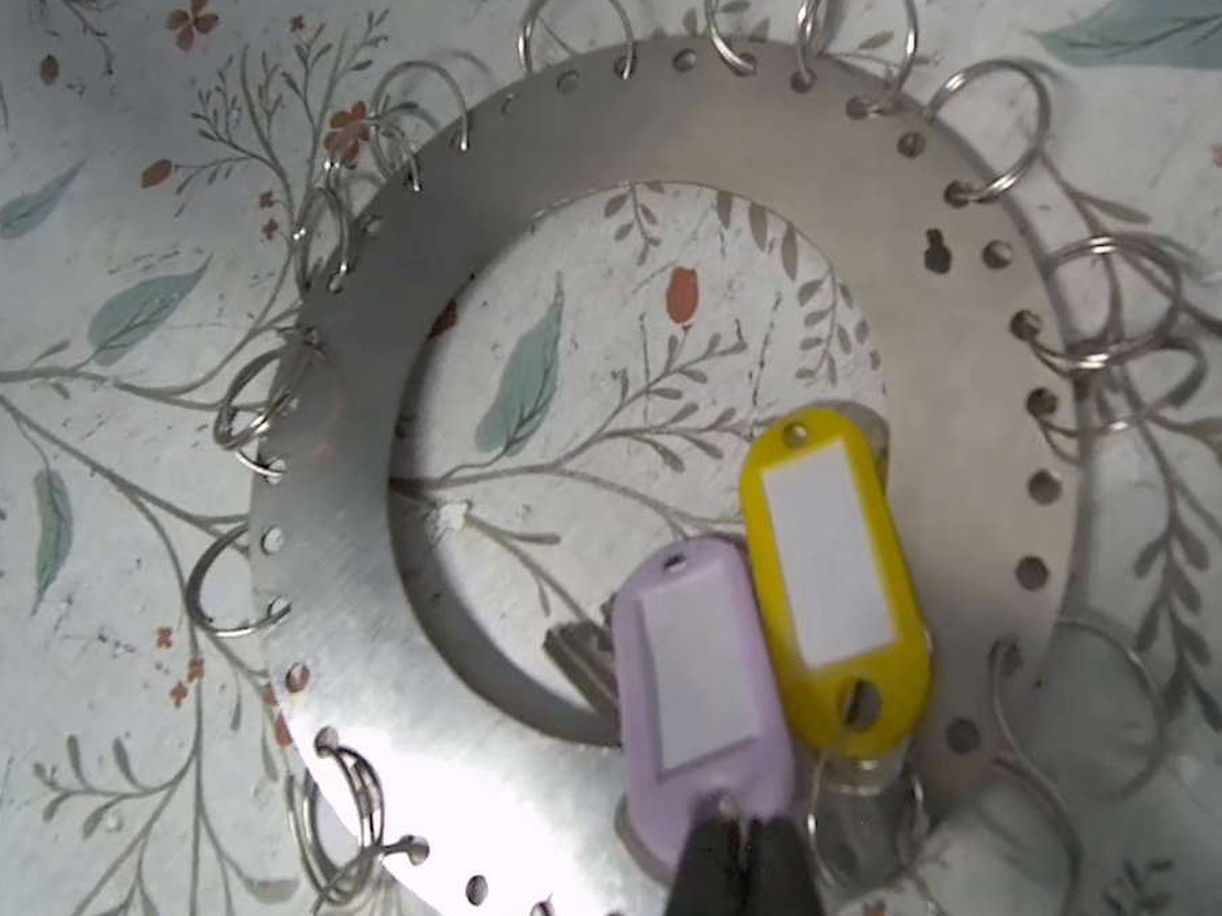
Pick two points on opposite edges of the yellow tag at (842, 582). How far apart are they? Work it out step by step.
Physical size ≈ 2.2 cm
Edge pixels: (759, 604), (905, 567)
Size in the image = sqrt((905 - 759)^2 + (604 - 567)^2) = 151 px
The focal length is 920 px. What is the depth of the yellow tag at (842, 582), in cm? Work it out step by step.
Depth = focal length * physical size / size in the image = 920 * 2.2 / 151 = 13.4 cm
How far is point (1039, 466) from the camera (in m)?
0.138
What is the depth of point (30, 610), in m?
0.182
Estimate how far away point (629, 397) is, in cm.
15.9
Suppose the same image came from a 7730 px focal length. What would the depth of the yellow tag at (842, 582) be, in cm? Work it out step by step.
Depth = focal length * physical size / size in the image = 7730 * 2.2 / 151 = 112.6 cm
